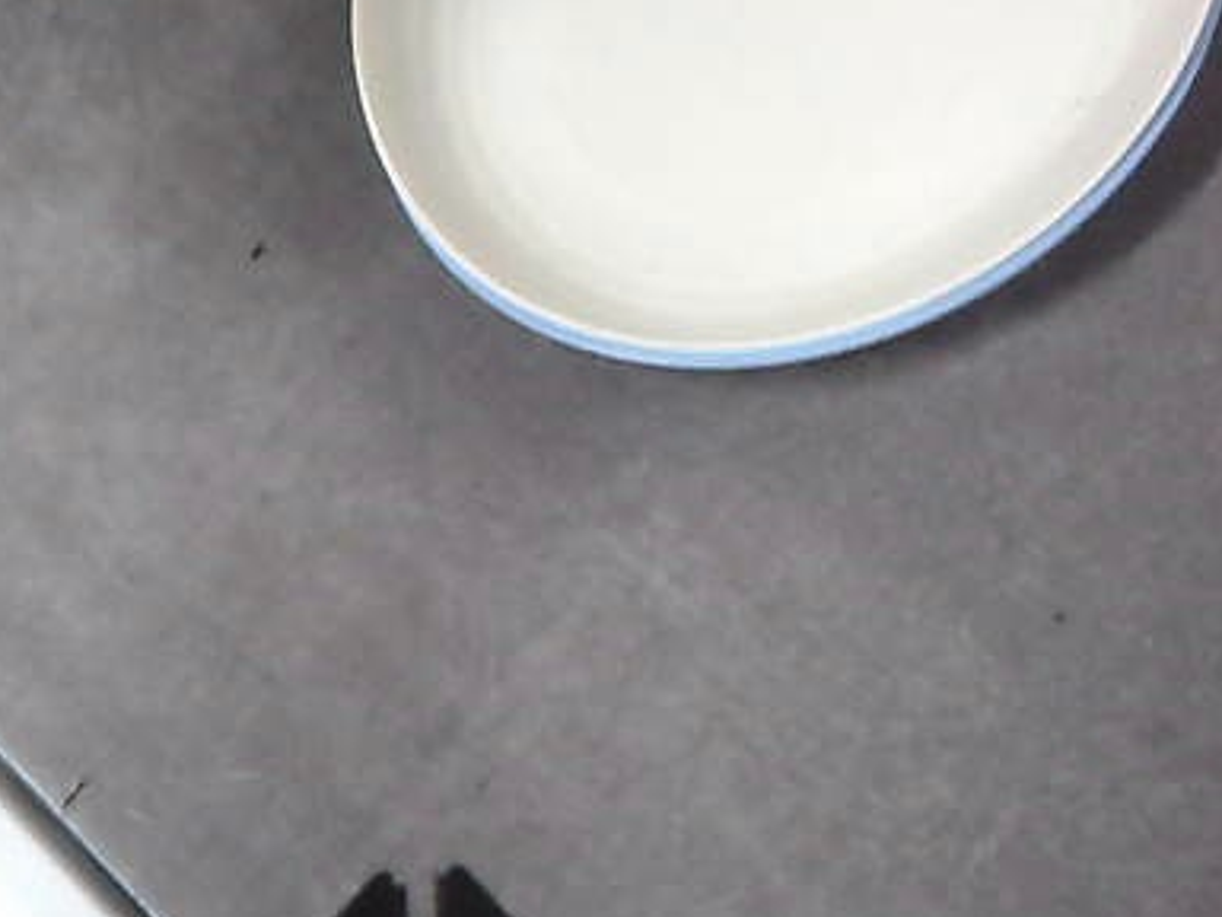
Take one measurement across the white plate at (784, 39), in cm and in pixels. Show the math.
Actual span: about 19.2 cm
Opposite edges: (358, 92), (1188, 92)
Apparent span = 1188 - 358 = 830 px
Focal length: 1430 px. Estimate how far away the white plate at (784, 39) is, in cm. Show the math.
Depth = focal length * actual span / apparent span = 1430 * 19.2 / 830 = 33.1 cm
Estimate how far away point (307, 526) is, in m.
0.375
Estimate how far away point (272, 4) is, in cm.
42.6
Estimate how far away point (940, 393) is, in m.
0.324
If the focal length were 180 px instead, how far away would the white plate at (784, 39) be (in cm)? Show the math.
Depth = focal length * actual span / apparent span = 180 * 19.2 / 830 = 4.2 cm
